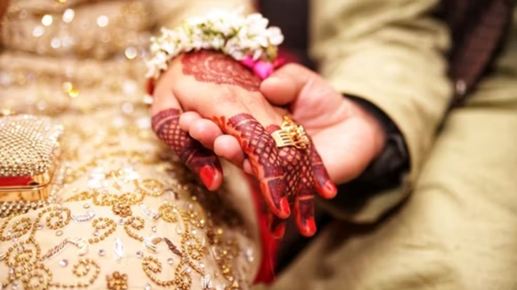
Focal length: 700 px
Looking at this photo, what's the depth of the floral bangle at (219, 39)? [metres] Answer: It's 0.542 metres away.
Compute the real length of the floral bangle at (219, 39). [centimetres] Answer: I'd put the floral bangle at (219, 39) at 10.3 centimetres.
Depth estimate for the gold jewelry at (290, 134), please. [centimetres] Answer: Somewhere near 48.6 centimetres.
